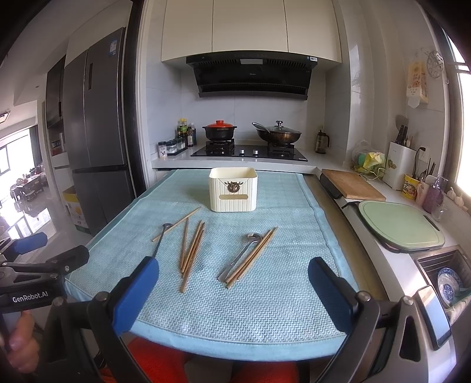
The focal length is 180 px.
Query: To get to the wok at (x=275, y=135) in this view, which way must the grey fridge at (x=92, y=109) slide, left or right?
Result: Right
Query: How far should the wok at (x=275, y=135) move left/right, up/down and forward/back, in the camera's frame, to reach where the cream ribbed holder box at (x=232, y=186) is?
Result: Left: 27.7 cm, then down: 39.2 cm, then back: 49.9 cm
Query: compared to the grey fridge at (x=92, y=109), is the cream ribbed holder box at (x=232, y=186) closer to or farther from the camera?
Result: Closer
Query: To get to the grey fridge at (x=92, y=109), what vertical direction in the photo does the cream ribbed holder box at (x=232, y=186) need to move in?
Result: Up
